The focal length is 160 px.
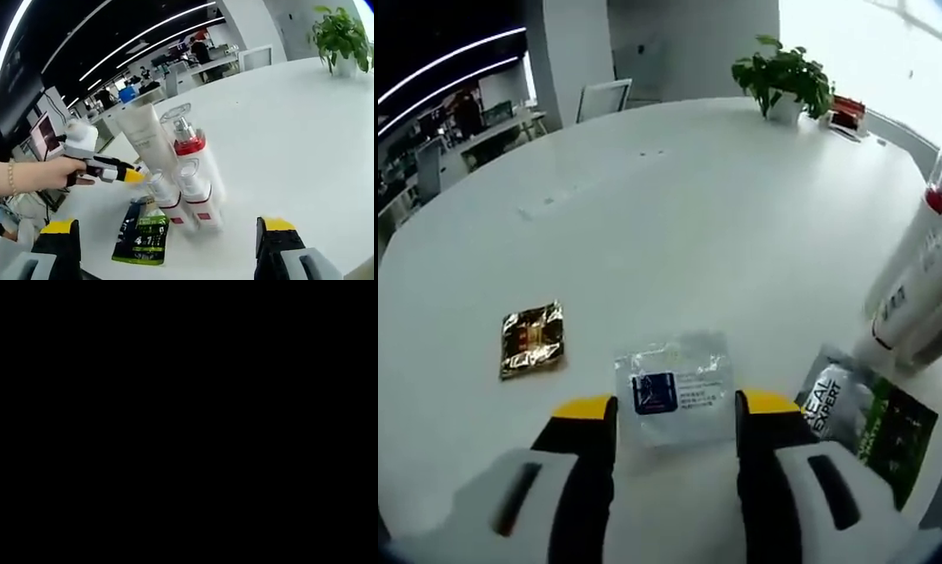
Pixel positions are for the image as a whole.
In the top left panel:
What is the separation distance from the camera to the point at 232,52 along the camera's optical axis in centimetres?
404.5

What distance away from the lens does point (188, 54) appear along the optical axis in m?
4.684

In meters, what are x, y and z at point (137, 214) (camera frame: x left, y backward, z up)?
(0.099, -0.288, -0.153)

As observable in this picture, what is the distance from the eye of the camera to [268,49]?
41.78 inches

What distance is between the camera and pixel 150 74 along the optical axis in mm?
5173

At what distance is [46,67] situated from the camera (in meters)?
2.356

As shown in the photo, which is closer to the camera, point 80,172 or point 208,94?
point 80,172

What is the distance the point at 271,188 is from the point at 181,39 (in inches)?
234.91

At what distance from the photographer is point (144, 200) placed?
12.53 inches

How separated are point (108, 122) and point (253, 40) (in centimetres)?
308.3

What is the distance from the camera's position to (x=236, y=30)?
218.6 cm

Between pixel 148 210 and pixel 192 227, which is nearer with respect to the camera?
pixel 192 227

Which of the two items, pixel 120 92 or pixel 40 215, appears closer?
pixel 40 215

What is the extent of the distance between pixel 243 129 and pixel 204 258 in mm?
328

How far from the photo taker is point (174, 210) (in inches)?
6.99

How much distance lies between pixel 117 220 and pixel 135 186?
4.38 inches

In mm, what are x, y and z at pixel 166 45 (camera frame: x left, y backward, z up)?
(614, -4912, 3401)
